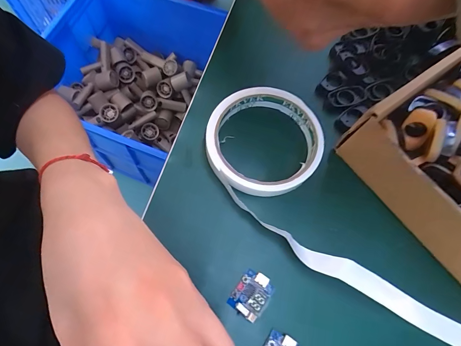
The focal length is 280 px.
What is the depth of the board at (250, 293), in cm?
19.0
